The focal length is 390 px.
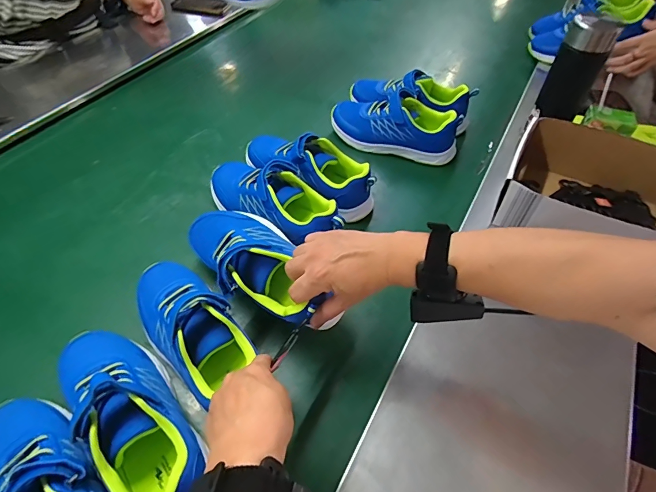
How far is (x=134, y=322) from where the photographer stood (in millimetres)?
507

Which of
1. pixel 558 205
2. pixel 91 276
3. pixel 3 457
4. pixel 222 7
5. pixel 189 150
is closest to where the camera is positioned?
pixel 3 457

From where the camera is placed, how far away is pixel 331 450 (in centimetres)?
42.8

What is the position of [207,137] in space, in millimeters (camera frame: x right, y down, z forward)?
(-237, -212, 766)

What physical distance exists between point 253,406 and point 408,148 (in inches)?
21.39

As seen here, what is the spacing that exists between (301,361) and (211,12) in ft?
3.41

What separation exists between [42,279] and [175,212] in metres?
0.20

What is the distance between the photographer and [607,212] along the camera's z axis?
571 mm

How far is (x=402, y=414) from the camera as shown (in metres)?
0.43

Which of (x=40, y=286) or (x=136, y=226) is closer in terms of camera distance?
(x=40, y=286)

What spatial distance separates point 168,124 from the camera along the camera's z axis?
77.0 cm

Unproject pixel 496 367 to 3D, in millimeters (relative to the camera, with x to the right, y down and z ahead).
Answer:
(220, 160, 512)

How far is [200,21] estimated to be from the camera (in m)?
1.09

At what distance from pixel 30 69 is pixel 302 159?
83.3 cm

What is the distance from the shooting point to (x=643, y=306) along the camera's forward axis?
27.4 centimetres

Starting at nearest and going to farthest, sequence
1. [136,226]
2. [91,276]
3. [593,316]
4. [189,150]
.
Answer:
[593,316] → [91,276] → [136,226] → [189,150]

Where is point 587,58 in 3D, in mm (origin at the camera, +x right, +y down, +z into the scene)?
(371, -269, 559)

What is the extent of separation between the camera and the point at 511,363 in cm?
50.4

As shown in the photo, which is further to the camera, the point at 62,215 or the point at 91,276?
the point at 62,215

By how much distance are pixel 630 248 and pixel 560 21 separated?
972mm

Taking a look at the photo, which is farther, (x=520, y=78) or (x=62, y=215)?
(x=520, y=78)

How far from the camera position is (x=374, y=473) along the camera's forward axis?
38.2cm

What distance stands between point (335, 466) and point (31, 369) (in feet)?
1.25
